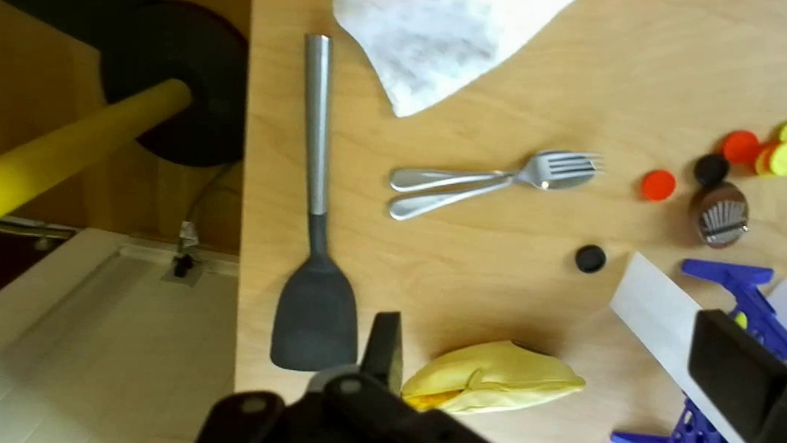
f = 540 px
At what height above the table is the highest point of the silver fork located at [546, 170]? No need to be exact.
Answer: 2 cm
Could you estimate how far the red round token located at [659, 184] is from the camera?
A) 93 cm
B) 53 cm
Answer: B
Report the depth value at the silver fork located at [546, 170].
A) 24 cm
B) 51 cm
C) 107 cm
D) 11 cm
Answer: B
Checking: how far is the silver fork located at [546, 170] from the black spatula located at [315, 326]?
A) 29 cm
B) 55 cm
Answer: A
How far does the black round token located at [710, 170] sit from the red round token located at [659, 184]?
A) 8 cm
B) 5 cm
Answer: B
